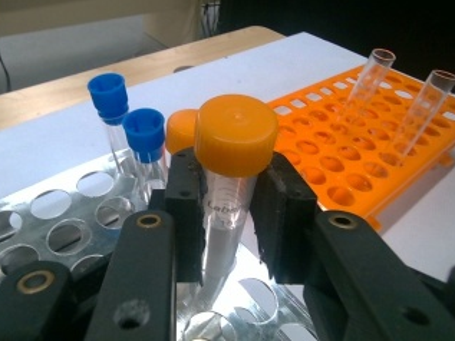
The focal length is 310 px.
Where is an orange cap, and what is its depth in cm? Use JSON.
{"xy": [181, 119], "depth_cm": 9.9}
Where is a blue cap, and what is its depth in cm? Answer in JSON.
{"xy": [144, 121], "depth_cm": 12.6}
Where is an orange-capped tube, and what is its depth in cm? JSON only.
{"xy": [243, 139], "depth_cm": 7.6}
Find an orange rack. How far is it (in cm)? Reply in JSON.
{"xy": [358, 182], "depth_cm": 21.9}
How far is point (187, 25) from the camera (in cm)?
177.9
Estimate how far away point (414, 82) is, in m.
0.332
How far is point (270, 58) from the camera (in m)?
0.465
